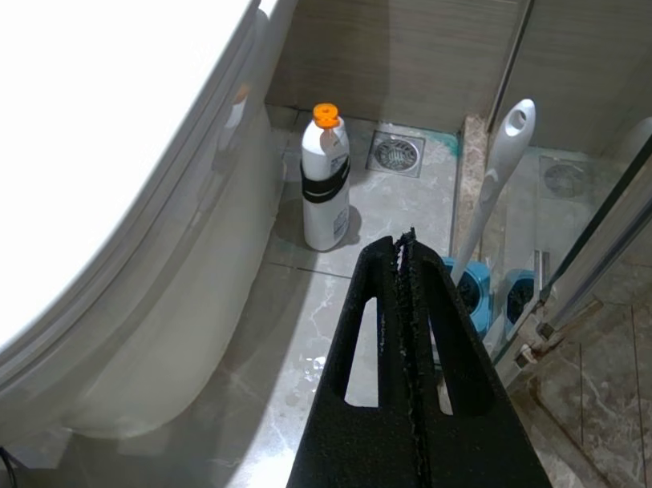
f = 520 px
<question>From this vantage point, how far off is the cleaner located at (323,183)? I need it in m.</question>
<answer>Approx. 0.709 meters</answer>
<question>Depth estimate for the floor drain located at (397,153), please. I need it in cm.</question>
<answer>Approx. 96.5 centimeters</answer>
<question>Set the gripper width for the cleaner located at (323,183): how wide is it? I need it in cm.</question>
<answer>Approx. 6.8 centimeters</answer>
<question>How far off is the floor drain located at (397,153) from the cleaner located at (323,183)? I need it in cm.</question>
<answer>Approx. 30.4 centimeters</answer>
